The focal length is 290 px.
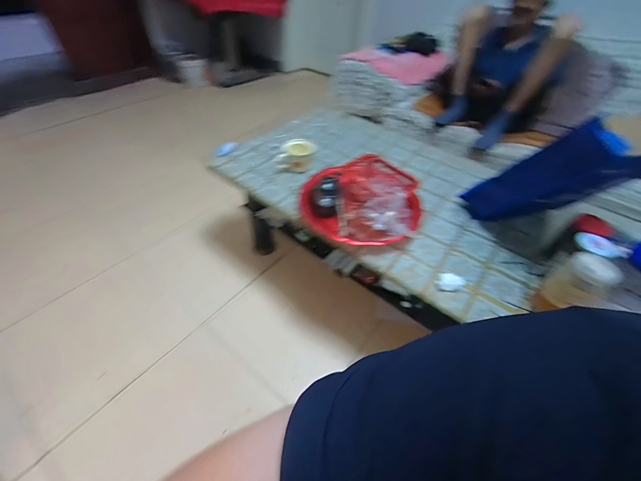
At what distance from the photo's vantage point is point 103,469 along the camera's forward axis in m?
0.806

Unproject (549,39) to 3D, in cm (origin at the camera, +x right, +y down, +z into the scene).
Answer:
(95.3, -83.5, 118.9)

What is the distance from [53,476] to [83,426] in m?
0.119

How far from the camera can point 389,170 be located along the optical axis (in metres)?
0.900

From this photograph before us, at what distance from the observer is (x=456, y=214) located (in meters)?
0.902

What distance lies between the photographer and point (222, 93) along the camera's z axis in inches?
86.57

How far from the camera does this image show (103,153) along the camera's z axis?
2.004 metres

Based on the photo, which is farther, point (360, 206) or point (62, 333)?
point (62, 333)

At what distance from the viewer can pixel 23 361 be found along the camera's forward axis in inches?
39.40

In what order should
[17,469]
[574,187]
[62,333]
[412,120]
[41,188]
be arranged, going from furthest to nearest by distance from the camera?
[41,188] > [412,120] > [62,333] > [17,469] > [574,187]

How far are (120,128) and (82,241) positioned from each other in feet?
2.738

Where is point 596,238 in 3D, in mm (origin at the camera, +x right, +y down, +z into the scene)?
(602, -4, 624)

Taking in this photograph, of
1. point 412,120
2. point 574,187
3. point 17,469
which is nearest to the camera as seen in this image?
point 574,187

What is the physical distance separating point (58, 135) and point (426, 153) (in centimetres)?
233.3

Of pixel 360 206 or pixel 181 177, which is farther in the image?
pixel 181 177

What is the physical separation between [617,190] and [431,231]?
32.37 inches

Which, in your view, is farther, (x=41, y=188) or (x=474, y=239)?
(x=41, y=188)

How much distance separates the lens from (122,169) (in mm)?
2069

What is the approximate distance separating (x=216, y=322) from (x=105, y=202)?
1582 millimetres

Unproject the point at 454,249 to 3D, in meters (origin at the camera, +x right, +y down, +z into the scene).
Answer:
(0.371, 0.025, 0.790)

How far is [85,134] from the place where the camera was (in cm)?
195.9

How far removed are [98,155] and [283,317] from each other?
189.6 cm

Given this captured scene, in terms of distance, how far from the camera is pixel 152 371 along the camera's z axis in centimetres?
100.9
